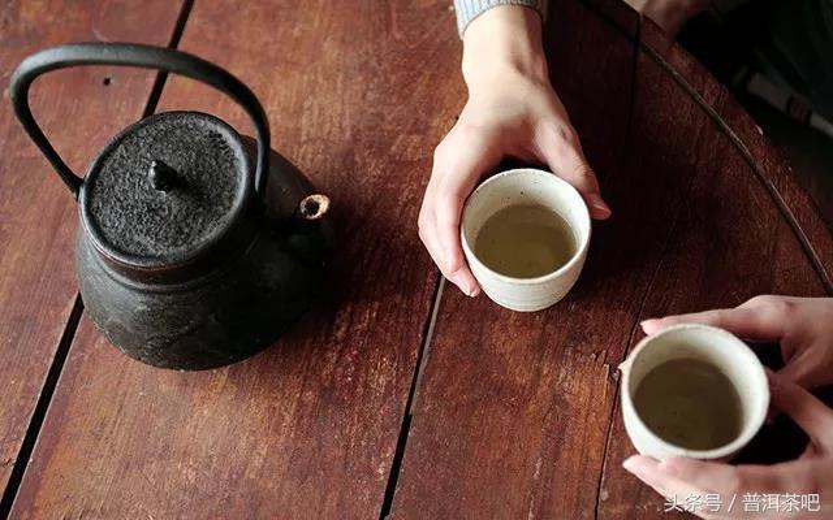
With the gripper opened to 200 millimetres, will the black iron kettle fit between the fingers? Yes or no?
yes
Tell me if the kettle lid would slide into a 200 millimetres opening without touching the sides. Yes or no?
yes
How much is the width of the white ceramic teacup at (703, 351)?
76 millimetres
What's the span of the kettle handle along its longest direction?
126 millimetres
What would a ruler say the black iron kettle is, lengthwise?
199 millimetres
